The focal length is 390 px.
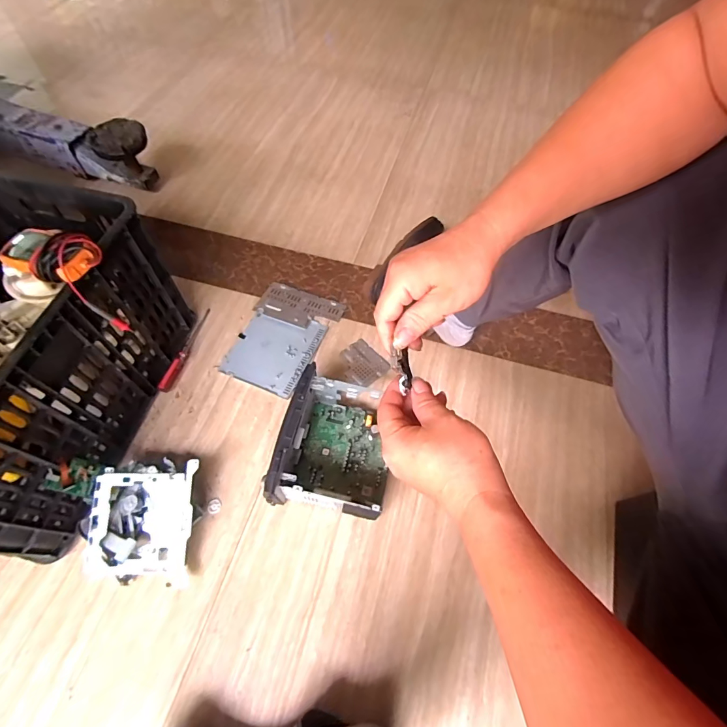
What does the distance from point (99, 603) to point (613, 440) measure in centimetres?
86.9

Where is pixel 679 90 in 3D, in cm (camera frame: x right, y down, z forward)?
(23.1, -20.0, 28.7)

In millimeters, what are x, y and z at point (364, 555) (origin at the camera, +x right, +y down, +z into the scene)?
(2, 303, 619)

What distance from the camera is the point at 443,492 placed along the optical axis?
0.278 meters

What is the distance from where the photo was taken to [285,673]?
548mm

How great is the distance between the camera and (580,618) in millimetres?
200

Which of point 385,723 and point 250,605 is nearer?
point 385,723

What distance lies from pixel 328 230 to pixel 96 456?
670mm

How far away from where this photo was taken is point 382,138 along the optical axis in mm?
1150

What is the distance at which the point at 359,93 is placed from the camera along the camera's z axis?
1273 mm

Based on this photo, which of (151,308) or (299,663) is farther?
(151,308)

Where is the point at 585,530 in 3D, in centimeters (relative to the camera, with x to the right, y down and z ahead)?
(35.8, 27.0, 63.6)

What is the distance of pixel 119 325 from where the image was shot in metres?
0.603

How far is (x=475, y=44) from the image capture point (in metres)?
1.432

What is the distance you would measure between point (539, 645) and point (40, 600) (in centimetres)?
72.7

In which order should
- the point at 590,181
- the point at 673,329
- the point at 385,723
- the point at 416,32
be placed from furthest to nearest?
the point at 416,32, the point at 385,723, the point at 673,329, the point at 590,181

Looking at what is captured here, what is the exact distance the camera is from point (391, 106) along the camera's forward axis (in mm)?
1234

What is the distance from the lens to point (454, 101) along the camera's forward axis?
124.5cm

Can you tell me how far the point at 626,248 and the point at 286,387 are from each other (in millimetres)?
569

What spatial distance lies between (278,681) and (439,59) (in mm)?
1761

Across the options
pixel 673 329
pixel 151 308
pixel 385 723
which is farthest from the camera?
pixel 151 308

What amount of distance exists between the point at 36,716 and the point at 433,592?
0.575m

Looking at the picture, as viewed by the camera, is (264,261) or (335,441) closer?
(335,441)
